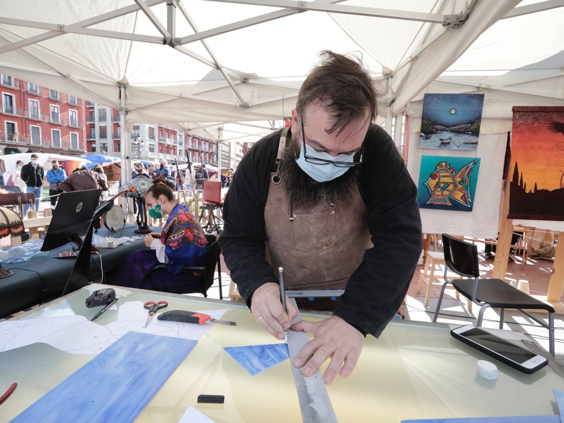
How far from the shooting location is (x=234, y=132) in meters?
10.2

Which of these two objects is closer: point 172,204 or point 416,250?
point 416,250

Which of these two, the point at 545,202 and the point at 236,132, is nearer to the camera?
the point at 545,202

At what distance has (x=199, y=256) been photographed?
9.46ft

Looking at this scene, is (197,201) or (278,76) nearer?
(278,76)

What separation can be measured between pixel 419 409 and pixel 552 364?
0.57 meters

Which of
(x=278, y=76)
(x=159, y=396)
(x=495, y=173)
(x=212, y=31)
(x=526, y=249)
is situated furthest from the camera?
(x=526, y=249)

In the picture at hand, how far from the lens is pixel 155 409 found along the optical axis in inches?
28.9

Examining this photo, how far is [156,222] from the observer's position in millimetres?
7165

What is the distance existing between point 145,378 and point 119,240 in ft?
8.55

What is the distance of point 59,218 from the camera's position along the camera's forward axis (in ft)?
6.58

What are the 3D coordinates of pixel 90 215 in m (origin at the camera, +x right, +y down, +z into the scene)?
(-1.50, 0.03, 2.32)

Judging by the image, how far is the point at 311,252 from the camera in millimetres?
1391

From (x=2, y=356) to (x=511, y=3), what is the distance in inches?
98.3

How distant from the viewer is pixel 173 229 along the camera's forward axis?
117 inches

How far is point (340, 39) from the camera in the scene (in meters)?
3.83

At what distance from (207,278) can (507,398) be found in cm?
250

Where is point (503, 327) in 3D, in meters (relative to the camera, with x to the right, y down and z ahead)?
(2.31, 1.22, 3.14)

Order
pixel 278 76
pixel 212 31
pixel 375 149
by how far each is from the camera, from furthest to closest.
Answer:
pixel 278 76
pixel 212 31
pixel 375 149

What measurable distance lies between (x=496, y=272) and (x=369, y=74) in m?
3.56

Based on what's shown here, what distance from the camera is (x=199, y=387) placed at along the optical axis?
0.82 meters

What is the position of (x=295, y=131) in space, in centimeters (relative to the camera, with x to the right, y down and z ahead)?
(6, -34, 126)

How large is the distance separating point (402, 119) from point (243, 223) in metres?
2.99
